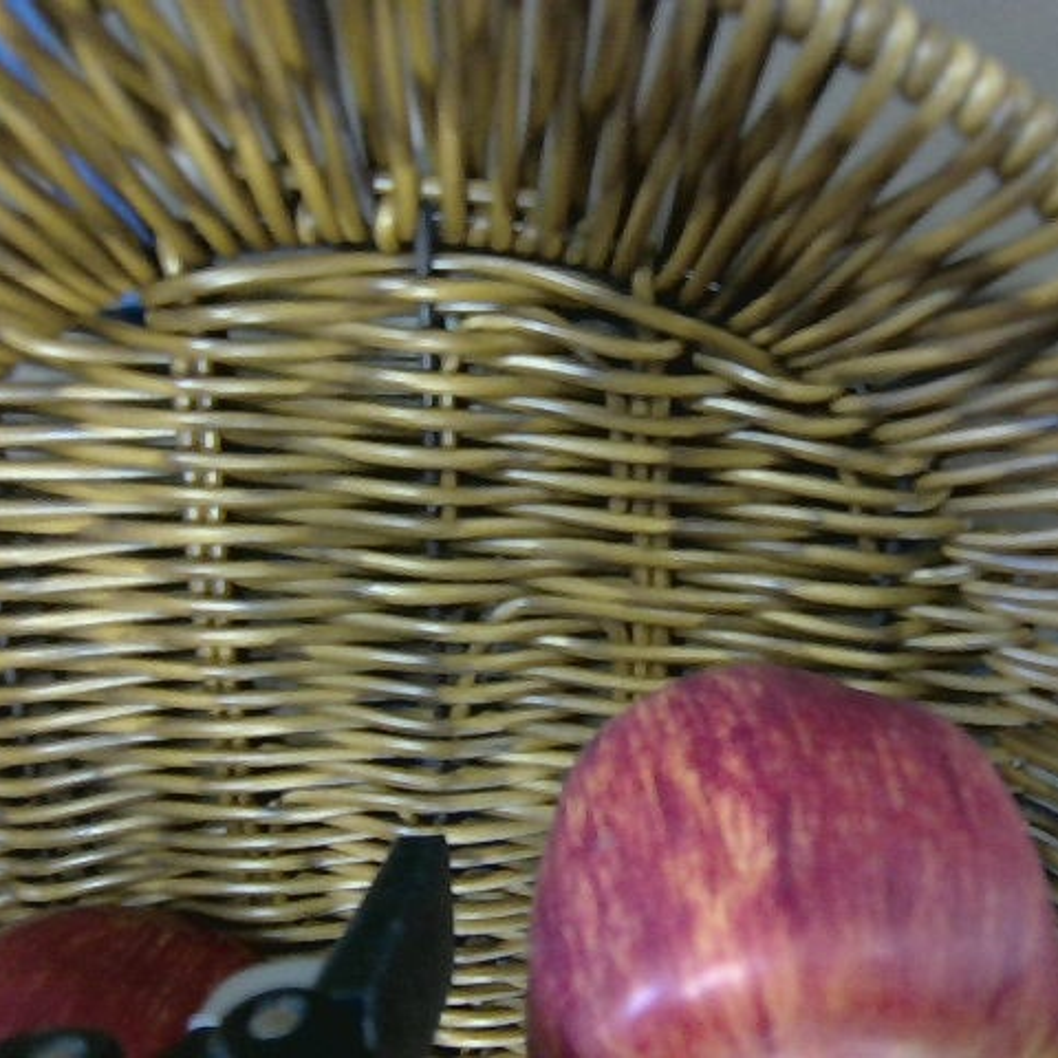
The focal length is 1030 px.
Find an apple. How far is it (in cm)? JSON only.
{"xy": [794, 880], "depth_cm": 10.1}
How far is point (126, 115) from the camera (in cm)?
13.8
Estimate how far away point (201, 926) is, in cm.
18.5
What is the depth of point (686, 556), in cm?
18.0
